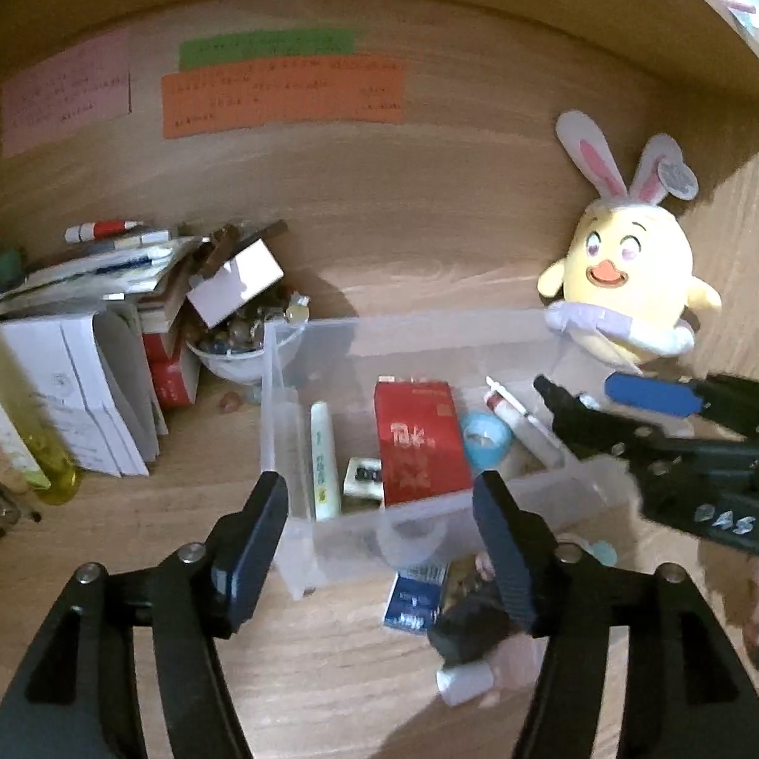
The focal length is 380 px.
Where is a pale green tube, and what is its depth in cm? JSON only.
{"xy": [323, 459], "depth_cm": 23.7}
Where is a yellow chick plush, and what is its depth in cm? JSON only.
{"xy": [621, 299], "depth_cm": 30.0}
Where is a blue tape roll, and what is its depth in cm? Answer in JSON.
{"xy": [483, 440], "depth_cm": 25.3}
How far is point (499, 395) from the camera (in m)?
0.30
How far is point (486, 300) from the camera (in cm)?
42.3
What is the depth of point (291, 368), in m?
0.27
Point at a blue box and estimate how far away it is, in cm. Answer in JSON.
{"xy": [412, 594], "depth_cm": 18.2}
